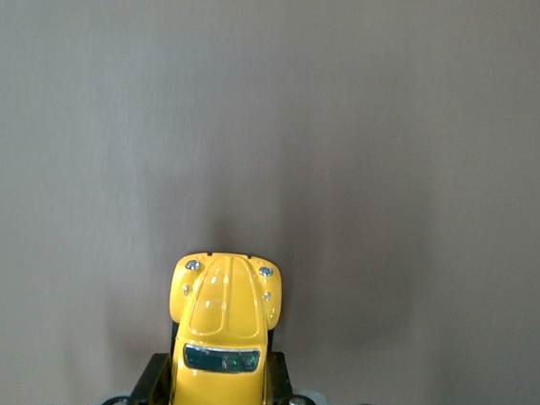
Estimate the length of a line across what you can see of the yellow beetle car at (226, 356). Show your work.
Real size ≈ 3.5 cm
Edges: (172, 354), (265, 359)
Apparent size = √((265 - 172)² + (359 - 354)²) = 93 px
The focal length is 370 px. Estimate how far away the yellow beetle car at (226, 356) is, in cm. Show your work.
Distance = focal length · real size / apparent size = 370 · 3.5 / 93 = 13.9 cm
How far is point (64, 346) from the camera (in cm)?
16.5
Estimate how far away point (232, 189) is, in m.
0.16
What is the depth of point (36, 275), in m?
0.16
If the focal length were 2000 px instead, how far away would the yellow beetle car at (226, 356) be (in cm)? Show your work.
Distance = focal length · real size / apparent size = 2000 · 3.5 / 93 = 75.3 cm
